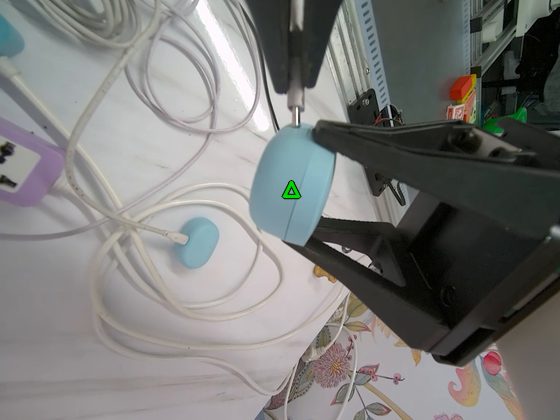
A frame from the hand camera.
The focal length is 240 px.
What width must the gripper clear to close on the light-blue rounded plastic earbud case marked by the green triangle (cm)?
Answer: About 2.6 cm across.
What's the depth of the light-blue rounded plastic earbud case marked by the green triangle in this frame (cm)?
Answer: Roughly 8.1 cm from the viewpoint.
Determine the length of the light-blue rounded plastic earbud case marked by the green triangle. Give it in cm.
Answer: around 3.9 cm
